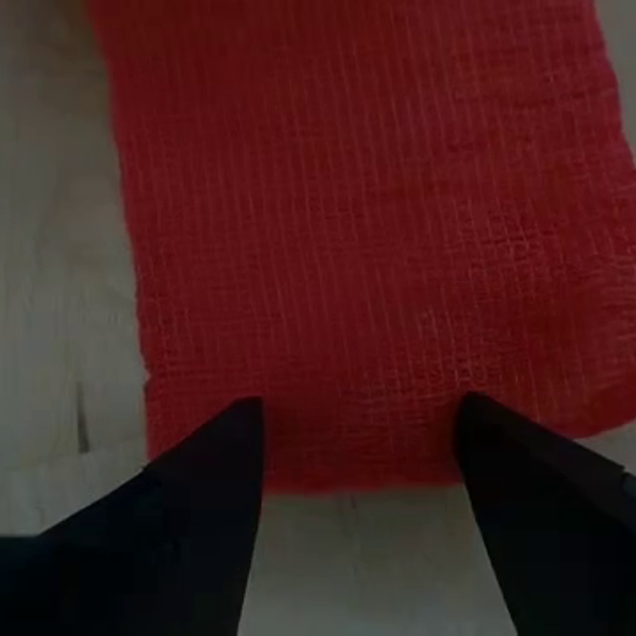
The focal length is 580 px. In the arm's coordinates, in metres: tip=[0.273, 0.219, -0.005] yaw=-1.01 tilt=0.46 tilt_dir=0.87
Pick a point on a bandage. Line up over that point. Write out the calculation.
Bandage: pixel (382, 232)
Going straight down, the gripper lands at: (364, 418)
Offset right in the picture ≈ 0.003 m
Offset up in the picture ≈ 0.035 m
Picture right, in the arm's axes = (cos(yaw), sin(yaw)) = (cos(-1.01), sin(-1.01)) = (0.532, -0.847)
Picture up, in the arm's axes = (-sin(yaw), cos(yaw)) = (0.847, 0.532)
Move = offset right × picture right + offset up × picture up = 0.003 × (0.532, -0.847) + 0.035 × (0.847, 0.532) = (0.031, 0.016) m
Goal = tip + move = (0.273, 0.219) + (0.031, 0.016) = (0.304, 0.235) m
Length of the move = √(0.031² + 0.016²) = 0.035 m
Lined up to begin with (within 0.02 m)? 0.035 ≥ 0.02, so no
